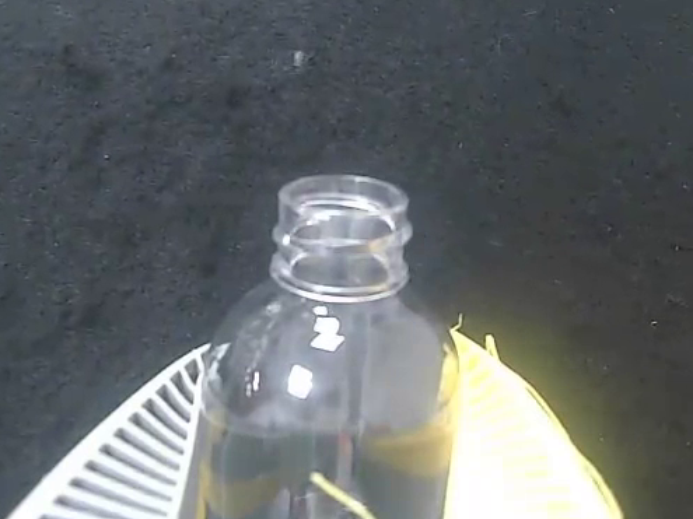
Please determine how far apart pixel (655, 267) and pixel (18, 231) are. I need it in inches.
Answer:
8.4in
Compute the depth of pixel (594, 283) in camera coordinates. I need it in inches.
Answer:
8.5in
Which of these is closer to the viewer: pixel (321, 70) or pixel (522, 502)?
Answer:
Pixel (522, 502)
